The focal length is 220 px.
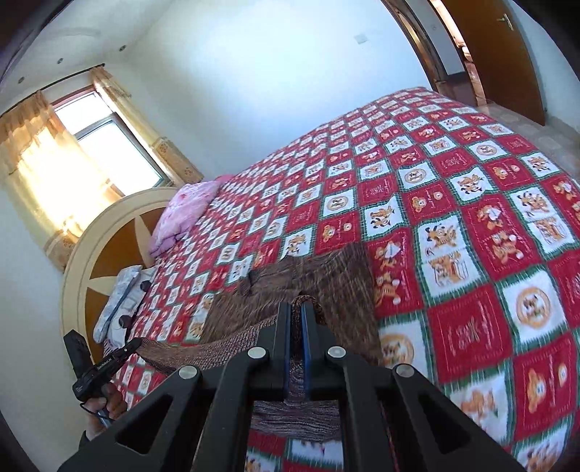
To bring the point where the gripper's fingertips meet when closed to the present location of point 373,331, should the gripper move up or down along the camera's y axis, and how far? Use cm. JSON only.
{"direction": "down", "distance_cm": 6.1}

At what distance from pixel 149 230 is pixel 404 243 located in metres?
1.592

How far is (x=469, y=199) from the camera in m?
0.267

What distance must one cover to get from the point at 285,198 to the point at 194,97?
1.956m

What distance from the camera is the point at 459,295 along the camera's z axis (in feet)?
0.672

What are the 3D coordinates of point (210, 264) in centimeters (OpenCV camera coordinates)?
(-26.2, 4.9, 67.4)

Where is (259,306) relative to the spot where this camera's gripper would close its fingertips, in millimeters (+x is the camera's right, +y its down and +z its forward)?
(-59, 64, 247)

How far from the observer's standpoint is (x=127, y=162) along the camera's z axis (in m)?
1.368

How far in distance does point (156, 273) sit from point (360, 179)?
1.089 m

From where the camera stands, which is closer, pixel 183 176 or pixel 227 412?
pixel 227 412

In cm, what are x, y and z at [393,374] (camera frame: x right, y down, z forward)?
(3.5, 4.3, 6.2)

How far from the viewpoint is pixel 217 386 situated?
62mm

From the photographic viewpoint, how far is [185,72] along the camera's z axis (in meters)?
1.492

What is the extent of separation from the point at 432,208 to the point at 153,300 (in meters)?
1.030

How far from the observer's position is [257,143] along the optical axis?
6.578 ft

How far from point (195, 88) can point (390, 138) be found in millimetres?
2089

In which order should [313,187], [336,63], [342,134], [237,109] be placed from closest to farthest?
[313,187] < [342,134] < [336,63] < [237,109]

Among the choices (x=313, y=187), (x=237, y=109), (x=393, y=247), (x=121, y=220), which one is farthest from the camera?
(x=237, y=109)

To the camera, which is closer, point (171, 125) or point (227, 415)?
point (227, 415)

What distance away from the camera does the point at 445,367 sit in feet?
0.538

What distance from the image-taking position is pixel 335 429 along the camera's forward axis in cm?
13.7

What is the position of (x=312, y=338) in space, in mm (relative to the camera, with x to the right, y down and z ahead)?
(8, 38, 88)

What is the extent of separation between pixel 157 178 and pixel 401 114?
1.896m

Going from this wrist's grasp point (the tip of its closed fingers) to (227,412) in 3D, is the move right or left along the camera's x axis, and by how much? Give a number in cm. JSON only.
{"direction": "left", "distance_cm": 1.9}

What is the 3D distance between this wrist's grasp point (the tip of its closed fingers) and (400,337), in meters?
0.167

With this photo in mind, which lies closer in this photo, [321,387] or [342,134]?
[321,387]

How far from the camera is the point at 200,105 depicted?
1755mm
